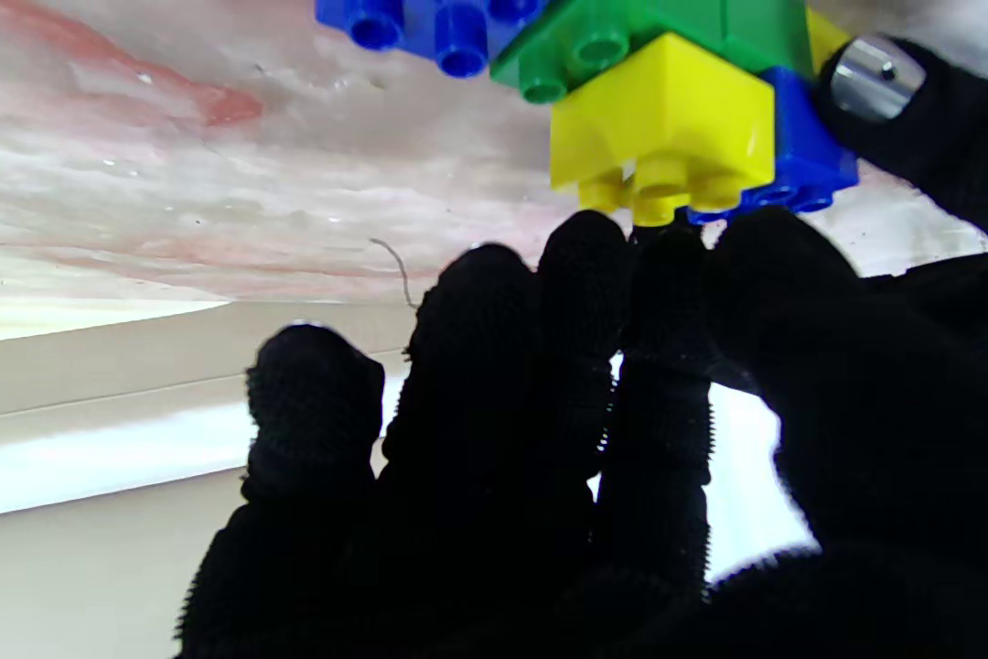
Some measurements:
<question>If a robot sorting these two by position mixed up its rule and ordered them right-to-left instead of left-to-right, which comes first, the blue brick at pixel (457, 33) or the yellow block at pixel (660, 129)?
Options: the blue brick | the yellow block</question>
<answer>the yellow block</answer>
<question>Which way should I push the blue brick at pixel (457, 33) to get it farther from the yellow block at pixel (660, 129): right or left, from the camera's view?
Options: right | left</question>
<answer>left</answer>
